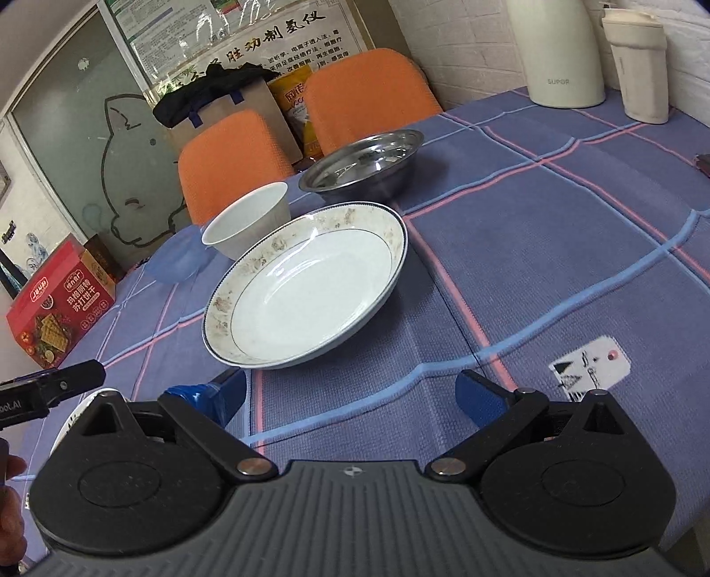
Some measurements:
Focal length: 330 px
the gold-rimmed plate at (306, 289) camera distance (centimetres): 27
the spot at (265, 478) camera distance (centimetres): 5
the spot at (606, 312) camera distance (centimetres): 14
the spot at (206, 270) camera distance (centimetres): 40
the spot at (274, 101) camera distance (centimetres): 105
